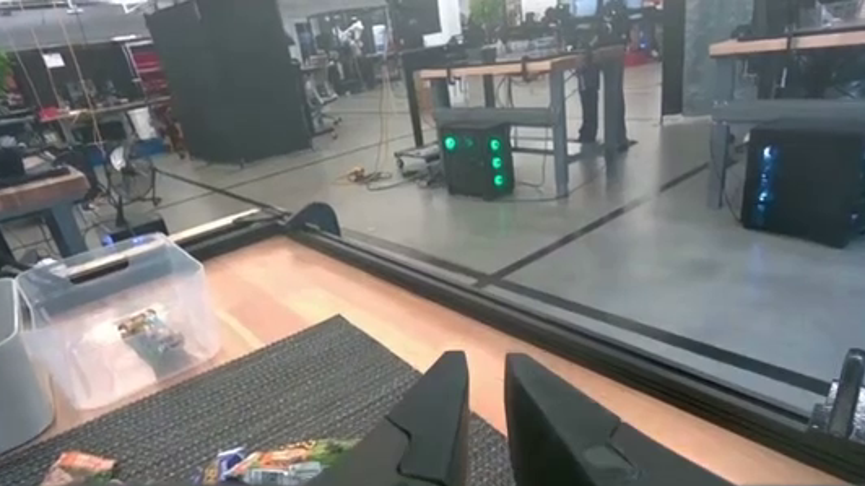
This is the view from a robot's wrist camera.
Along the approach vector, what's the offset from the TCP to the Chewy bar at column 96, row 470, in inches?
6.9
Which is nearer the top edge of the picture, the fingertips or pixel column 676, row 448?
the fingertips
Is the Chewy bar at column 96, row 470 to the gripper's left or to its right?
left
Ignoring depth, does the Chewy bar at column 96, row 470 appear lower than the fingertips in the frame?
yes
